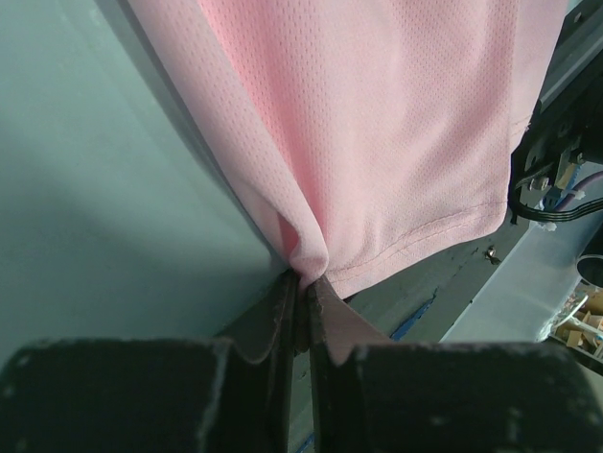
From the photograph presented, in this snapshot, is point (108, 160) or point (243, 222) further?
point (243, 222)

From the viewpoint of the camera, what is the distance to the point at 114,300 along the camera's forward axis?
0.094 m

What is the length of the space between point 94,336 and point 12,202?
3.9 cm

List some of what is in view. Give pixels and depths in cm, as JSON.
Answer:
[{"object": "pink t-shirt", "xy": [378, 120], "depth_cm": 13.3}]

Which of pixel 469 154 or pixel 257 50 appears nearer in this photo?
pixel 257 50

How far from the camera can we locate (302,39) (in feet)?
0.318

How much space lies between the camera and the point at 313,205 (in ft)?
0.410

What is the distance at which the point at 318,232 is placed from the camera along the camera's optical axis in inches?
4.95

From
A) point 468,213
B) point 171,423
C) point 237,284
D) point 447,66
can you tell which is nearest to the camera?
point 171,423

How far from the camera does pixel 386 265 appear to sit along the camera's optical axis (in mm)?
165

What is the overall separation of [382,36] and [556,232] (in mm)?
375

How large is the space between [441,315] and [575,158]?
0.157m

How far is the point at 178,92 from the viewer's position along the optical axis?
3.36 inches

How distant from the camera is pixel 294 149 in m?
0.114

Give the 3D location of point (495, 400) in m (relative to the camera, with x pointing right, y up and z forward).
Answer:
(0.016, -0.015, 0.031)

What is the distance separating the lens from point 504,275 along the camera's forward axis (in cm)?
31.6

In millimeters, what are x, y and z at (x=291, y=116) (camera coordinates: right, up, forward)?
(-3, 31, 108)

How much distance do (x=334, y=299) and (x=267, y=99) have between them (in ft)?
0.192
